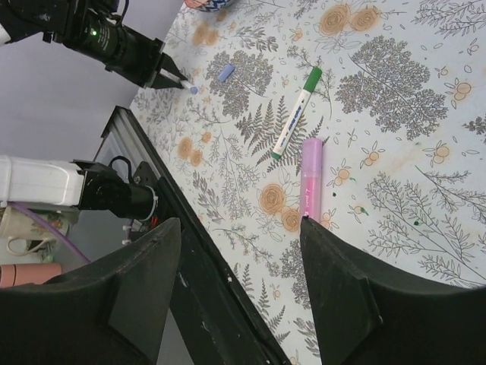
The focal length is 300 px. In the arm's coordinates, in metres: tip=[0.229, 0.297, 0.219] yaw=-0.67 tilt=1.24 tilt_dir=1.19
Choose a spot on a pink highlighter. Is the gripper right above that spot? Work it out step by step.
Pink highlighter: pixel (313, 146)
Going straight down, the gripper lands at: (373, 245)
Gap right in the image ≈ -0.048 m
Gap up in the image ≈ 0.112 m
Image right, in the arm's axes = (cos(yaw), sin(yaw)) = (cos(-0.67), sin(-0.67)) = (0.784, -0.621)
Image up, in the arm's axes = (-sin(yaw), cos(yaw)) = (0.621, 0.784)
Move = gap right × image right + gap up × image up = -0.048 × (0.784, -0.621) + 0.112 × (0.621, 0.784) = (0.032, 0.118) m
New position = tip + move = (0.229, 0.297) + (0.032, 0.118) = (0.261, 0.415) m
Length of the move = √(0.032² + 0.118²) = 0.122 m
Lined up (within 0.02 m)? 0.122 ≥ 0.02, so no
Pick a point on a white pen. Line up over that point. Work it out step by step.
White pen: pixel (313, 79)
Going straight down, the gripper lands at: (373, 245)
Gap right in the image ≈ -0.044 m
Gap up in the image ≈ 0.202 m
Image right, in the arm's axes = (cos(yaw), sin(yaw)) = (cos(-0.67), sin(-0.67)) = (0.784, -0.621)
Image up, in the arm's axes = (-sin(yaw), cos(yaw)) = (0.621, 0.784)
Move = gap right × image right + gap up × image up = -0.044 × (0.784, -0.621) + 0.202 × (0.621, 0.784) = (0.091, 0.186) m
New position = tip + move = (0.229, 0.297) + (0.091, 0.186) = (0.320, 0.483) m
Length of the move = √(0.091² + 0.186²) = 0.207 m
Lined up before moving (within 0.02 m)? 0.207 ≥ 0.02, so no
